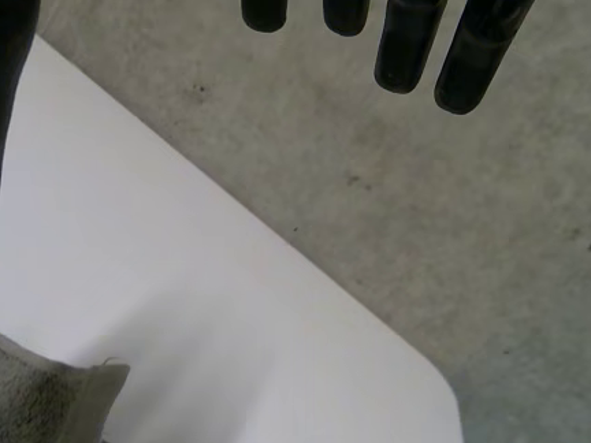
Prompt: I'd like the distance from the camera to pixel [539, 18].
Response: 539 mm.

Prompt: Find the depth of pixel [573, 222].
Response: 580 mm.

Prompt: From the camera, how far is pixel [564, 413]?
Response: 632 mm.

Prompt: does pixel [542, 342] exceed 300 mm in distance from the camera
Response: Yes.

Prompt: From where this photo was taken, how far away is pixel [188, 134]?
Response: 635 mm.

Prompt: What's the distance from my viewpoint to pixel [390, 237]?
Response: 621 mm.

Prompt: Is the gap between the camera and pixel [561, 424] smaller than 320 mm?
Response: No.

